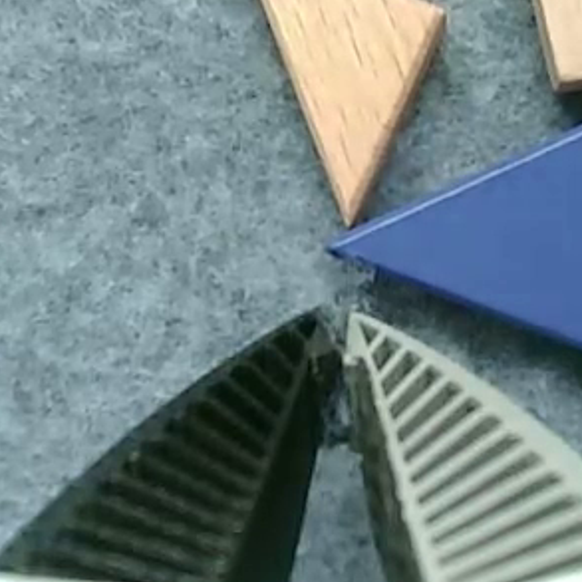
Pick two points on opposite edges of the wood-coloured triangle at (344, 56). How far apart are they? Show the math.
True size ~ 2.4 cm
Edges: (289, 78), (443, 19)
Apparent size = sqrt((443 - 289)**2 + (78 - 19)**2) = 165 px
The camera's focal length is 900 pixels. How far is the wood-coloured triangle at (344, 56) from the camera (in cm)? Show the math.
Depth = focal length * true size / apparent size = 900 * 2.4 / 165 = 13.1 cm
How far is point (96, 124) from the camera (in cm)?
14.2
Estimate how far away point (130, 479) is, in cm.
9.2
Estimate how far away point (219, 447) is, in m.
0.099
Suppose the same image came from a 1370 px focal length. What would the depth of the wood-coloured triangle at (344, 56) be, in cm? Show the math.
Depth = focal length * true size / apparent size = 1370 * 2.4 / 165 = 19.9 cm
